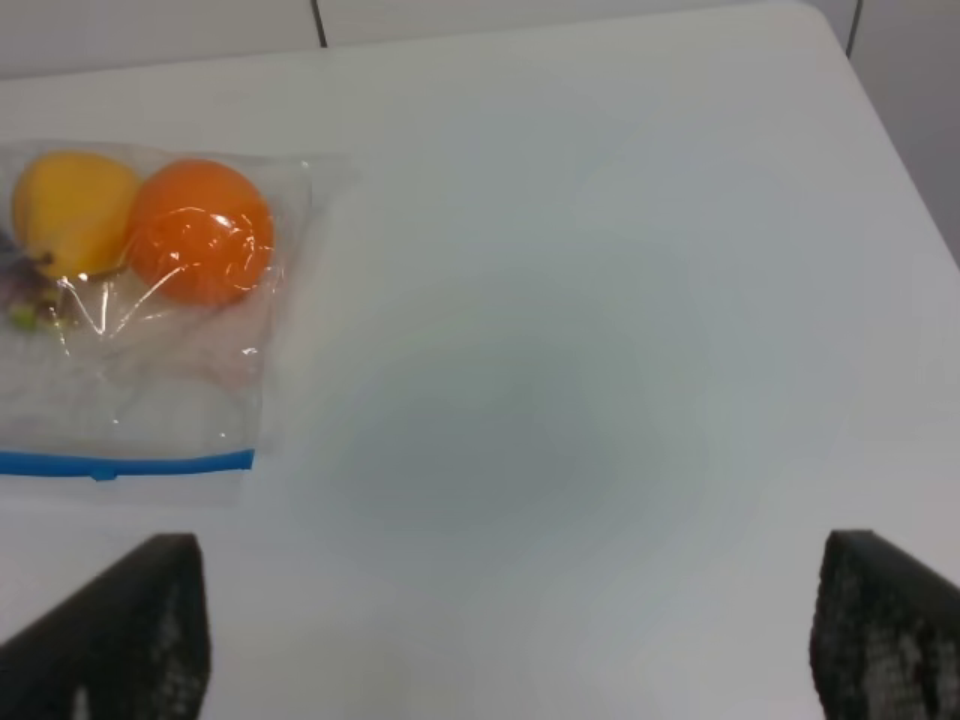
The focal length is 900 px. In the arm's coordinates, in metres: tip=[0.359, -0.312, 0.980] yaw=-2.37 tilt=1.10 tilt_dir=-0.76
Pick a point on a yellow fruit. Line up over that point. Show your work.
Yellow fruit: pixel (71, 195)
Spot straight below the gripper: below the picture
Gap right in the picture ≈ -0.226 m
Gap up in the picture ≈ 0.321 m
Picture right, in the arm's axes = (cos(yaw), sin(yaw)) = (cos(-2.37), sin(-2.37)) = (-0.717, -0.697)
Picture up, in the arm's axes = (-sin(yaw), cos(yaw)) = (0.697, -0.717)
Move = gap right × picture right + gap up × picture up = -0.226 × (-0.717, -0.697) + 0.321 × (0.697, -0.717) = (0.386, -0.073) m
New position = tip + move = (0.359, -0.312) + (0.386, -0.073) = (0.745, -0.385) m
Length of the move = √(0.386² + (-0.073)²) = 0.393 m
Already lined up (within 0.02 m)? 0.393 ≥ 0.02, so no
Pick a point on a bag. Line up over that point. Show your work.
Bag: pixel (144, 255)
Spot straight below the gripper: below the picture
Gap right in the picture ≈ -0.192 m
Gap up in the picture ≈ 0.298 m
Picture right, in the arm's axes = (cos(yaw), sin(yaw)) = (cos(-2.37), sin(-2.37)) = (-0.717, -0.697)
Picture up, in the arm's axes = (-sin(yaw), cos(yaw)) = (0.697, -0.717)
Move = gap right × picture right + gap up × picture up = -0.192 × (-0.717, -0.697) + 0.298 × (0.697, -0.717) = (0.345, -0.080) m
New position = tip + move = (0.359, -0.312) + (0.345, -0.080) = (0.704, -0.392) m
Length of the move = √(0.345² + (-0.080)²) = 0.354 m
Already lined up (within 0.02 m)? 0.354 ≥ 0.02, so no
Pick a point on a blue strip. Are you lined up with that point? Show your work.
Blue strip: pixel (51, 465)
Spot straight below the gripper: below the picture
Gap right in the picture ≈ -0.222 m
Gap up in the picture ≈ 0.191 m
Picture right, in the arm's axes = (cos(yaw), sin(yaw)) = (cos(-2.37), sin(-2.37)) = (-0.717, -0.697)
Picture up, in the arm's axes = (-sin(yaw), cos(yaw)) = (0.697, -0.717)
Move = gap right × picture right + gap up × picture up = -0.222 × (-0.717, -0.697) + 0.191 × (0.697, -0.717) = (0.292, 0.018) m
New position = tip + move = (0.359, -0.312) + (0.292, 0.018) = (0.651, -0.294) m
Length of the move = √(0.292² + 0.018²) = 0.293 m
Lined up (within 0.02 m)? 0.293 ≥ 0.02, so no
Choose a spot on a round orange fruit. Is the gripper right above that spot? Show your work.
Round orange fruit: pixel (201, 224)
Spot straight below the gripper: below the picture
Gap right in the picture ≈ -0.159 m
Gap up in the picture ≈ 0.307 m
Picture right, in the arm's axes = (cos(yaw), sin(yaw)) = (cos(-2.37), sin(-2.37)) = (-0.717, -0.697)
Picture up, in the arm's axes = (-sin(yaw), cos(yaw)) = (0.697, -0.717)
Move = gap right × picture right + gap up × picture up = -0.159 × (-0.717, -0.697) + 0.307 × (0.697, -0.717) = (0.328, -0.109) m
New position = tip + move = (0.359, -0.312) + (0.328, -0.109) = (0.687, -0.421) m
Length of the move = √(0.328² + (-0.109)²) = 0.346 m
Lined up (within 0.02 m)? 0.346 ≥ 0.02, so no
